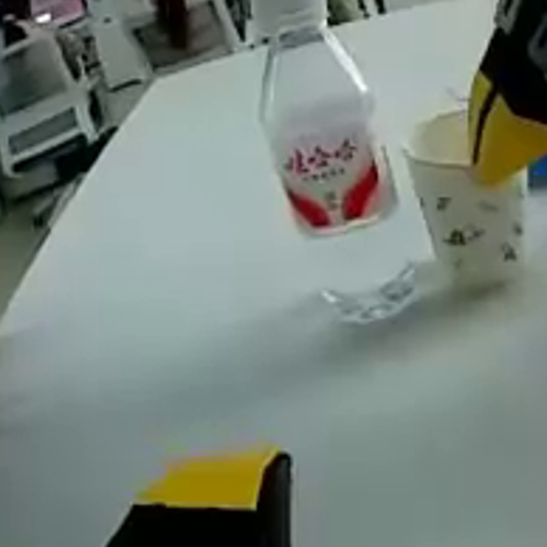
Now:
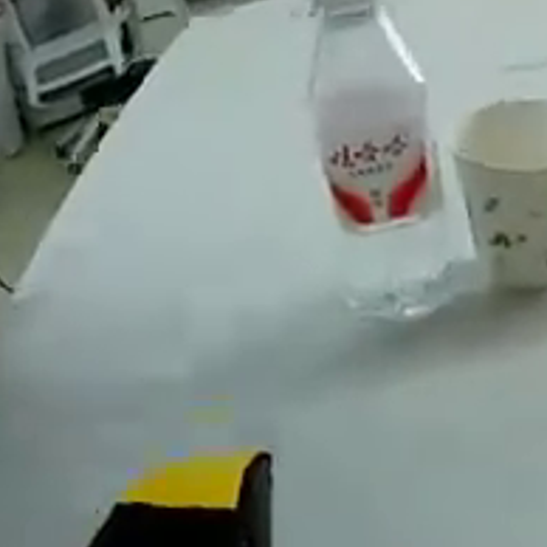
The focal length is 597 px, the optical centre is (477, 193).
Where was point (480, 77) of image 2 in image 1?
[438, 108]
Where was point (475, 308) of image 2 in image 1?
[438, 307]
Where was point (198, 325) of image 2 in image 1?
[173, 347]
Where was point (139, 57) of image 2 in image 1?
[109, 125]
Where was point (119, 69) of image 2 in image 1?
[90, 136]
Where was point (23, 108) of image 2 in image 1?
out of view
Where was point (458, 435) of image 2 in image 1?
[427, 424]
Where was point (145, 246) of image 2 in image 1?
[120, 282]
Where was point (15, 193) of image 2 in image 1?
out of view
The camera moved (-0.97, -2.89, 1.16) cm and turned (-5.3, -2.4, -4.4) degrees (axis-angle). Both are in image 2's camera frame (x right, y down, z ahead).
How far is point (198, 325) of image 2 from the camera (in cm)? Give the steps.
Match in image 1: (173, 347)
Lens distortion: too large to triangulate
Depth by eye ~ 31.9 cm
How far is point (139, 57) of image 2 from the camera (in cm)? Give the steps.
Match in image 1: (109, 125)
Lens distortion: too large to triangulate
Depth by eye ~ 257.3 cm
